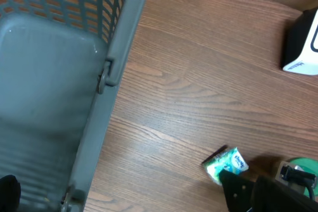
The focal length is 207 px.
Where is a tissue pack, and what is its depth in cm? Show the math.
Pixel: (226, 162)
Endpoints: (208, 174), (240, 154)
Size in pixels = sqrt((240 - 208)^2 + (174 - 154)^2) = 38 px
Physical size: about 7.6 cm
Distance from the camera = focal length * physical size / size in pixels = 207 * 7.6 / 38 = 41.4 cm
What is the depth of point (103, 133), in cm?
15.7
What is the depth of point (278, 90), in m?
0.46
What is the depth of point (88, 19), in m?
0.36
